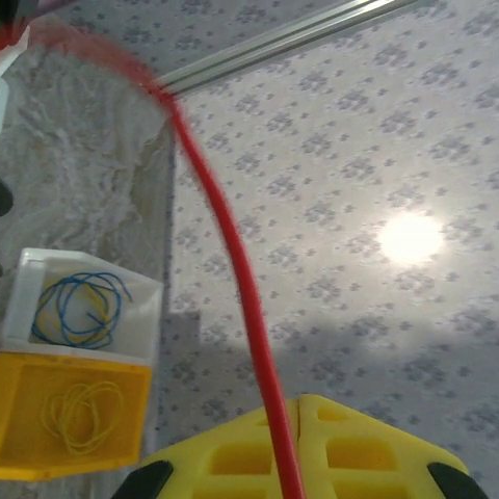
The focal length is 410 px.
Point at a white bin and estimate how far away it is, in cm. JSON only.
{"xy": [133, 345], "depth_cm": 56.7}
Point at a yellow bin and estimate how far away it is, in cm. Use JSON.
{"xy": [12, 446], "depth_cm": 45.9}
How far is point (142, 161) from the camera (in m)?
0.71
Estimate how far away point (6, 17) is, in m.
0.16
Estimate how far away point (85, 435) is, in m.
0.52
